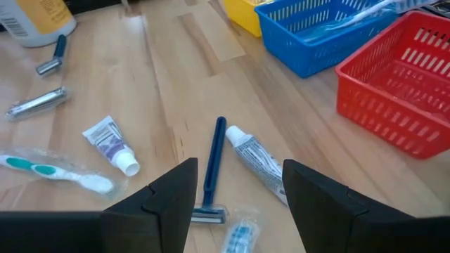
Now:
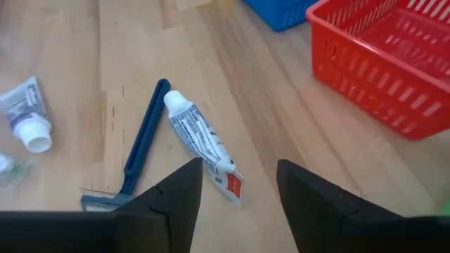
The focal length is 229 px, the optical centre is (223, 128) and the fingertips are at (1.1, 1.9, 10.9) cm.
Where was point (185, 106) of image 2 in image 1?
[246, 137]
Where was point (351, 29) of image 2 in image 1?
[363, 78]
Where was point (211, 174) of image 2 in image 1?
[277, 187]
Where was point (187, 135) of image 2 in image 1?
[255, 159]
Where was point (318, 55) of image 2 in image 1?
[342, 98]
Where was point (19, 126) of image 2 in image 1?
[116, 156]
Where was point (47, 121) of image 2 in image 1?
[132, 150]
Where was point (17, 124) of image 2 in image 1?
[114, 154]
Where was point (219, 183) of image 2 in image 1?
[282, 194]
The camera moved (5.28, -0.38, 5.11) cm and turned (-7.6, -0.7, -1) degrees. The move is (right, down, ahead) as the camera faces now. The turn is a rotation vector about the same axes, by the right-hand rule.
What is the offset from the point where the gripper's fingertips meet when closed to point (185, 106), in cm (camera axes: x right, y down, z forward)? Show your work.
In image 1: (246, 137)
Lens distortion: small
With the camera's turn undone = (246, 137) rotated by (7.6, 0.7, 1) degrees = (249, 107)
Disparity in x = 249 − 185 = 64 px
Pixels from centre = 249 − 223 = 26 px
Depth = (focal length × move right − pixels from centre × move ahead) / disparity = (229 × 5.28 − 26 × 5.11) / 64 = (1209.12 − 132.86) / 64 = 1076.26 / 64 = 16.8 cm
Right of the camera = (x − centre x) × depth / focal length = (185 − 223) × 16.8 / 229 = -2.8 cm
Down from the camera = (y − centre y) × depth / focal length = (106 − 128) × 16.8 / 229 = -1.6 cm
Offset = (right, down, depth) − fingertips = (-2.8, -1.6, 16.8) − (1.1, 1.9, 10.9) = (-3.9, -3.5, 5.9) cm
Between the fingers? no
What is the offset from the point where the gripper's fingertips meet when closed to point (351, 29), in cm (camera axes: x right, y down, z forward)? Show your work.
In image 1: (363, 78)
Lens distortion: small
With the camera's turn undone = (363, 78) rotated by (7.6, 0.7, 1) degrees = (374, 47)
Disparity in x = 374 − 351 = 23 px
Pixels from centre = 374 − 223 = 151 px
Depth = (focal length × move right − pixels from centre × move ahead) / disparity = (229 × 5.28 − 151 × 5.11) / 23 = (1209.12 − 771.61) / 23 = 437.51 / 23 = 19.0 cm
Right of the camera ≈ 10.8 cm
Down from the camera ≈ -8.3 cm
Offset = (right, down, depth) − fingertips = (10.8, -8.3, 19.0) − (1.1, 1.9, 10.9) = (9.7, -10.2, 8.1) cm
Between the fingers? no
